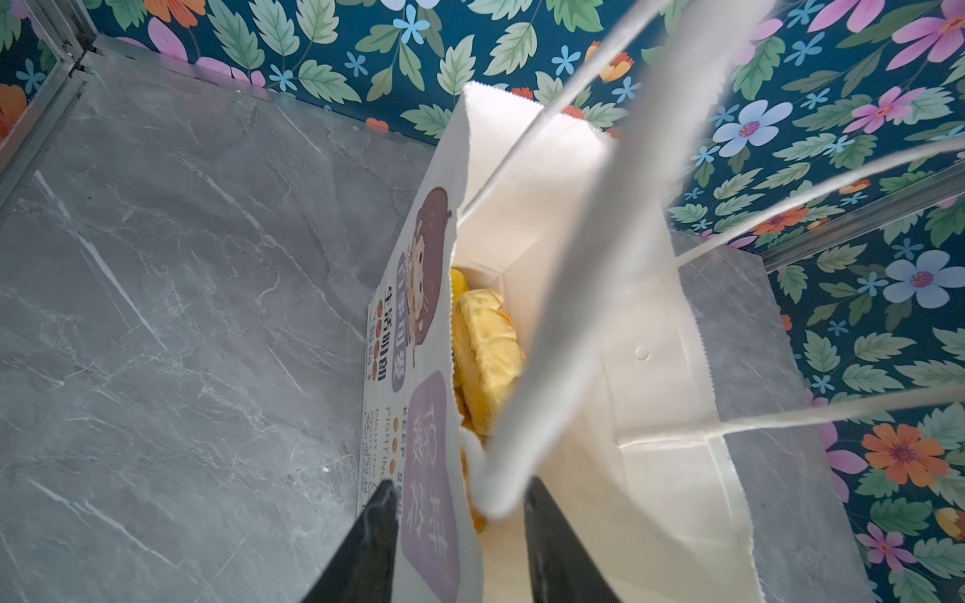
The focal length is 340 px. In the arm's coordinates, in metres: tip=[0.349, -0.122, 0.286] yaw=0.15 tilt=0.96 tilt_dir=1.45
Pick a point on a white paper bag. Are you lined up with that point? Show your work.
White paper bag: at (685, 547)
Where the gripper would land, going straight down: (432, 495)
Error right in the picture: about 0.116 m
Error up in the picture: about -0.022 m
Picture right, in the arm's axes = (cos(yaw), sin(yaw)) = (cos(0.15), sin(0.15)) = (0.989, 0.149)
Picture up, in the arm's axes = (-sin(yaw), cos(yaw)) = (-0.149, 0.989)
Move = error right * picture right + error up * picture up = 0.116 * (0.989, 0.149) + (-0.022) * (-0.149, 0.989) = (0.118, -0.004) m
New position = tip + move = (0.349, -0.122) + (0.118, -0.004) = (0.467, -0.126) m
Length of the move = sqrt(0.118^2 + (-0.004)^2) = 0.118 m
Lined up (within 0.02 m)? 0.118 >= 0.02, so no
